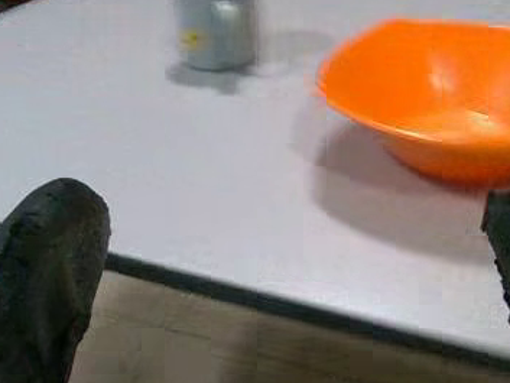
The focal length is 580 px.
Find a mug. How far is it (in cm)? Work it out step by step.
Position in the image: (215, 19)
Edges: (176, 20), (257, 20)
Size in pixels = 257 − 176 = 81 px
Actual size ≈ 7.9 cm
Depth = focal length × actual size / size in pixels = 580 × 7.9 / 81 = 56.6 cm
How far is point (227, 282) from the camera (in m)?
0.328
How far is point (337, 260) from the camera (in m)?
0.334
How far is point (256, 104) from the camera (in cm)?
50.1
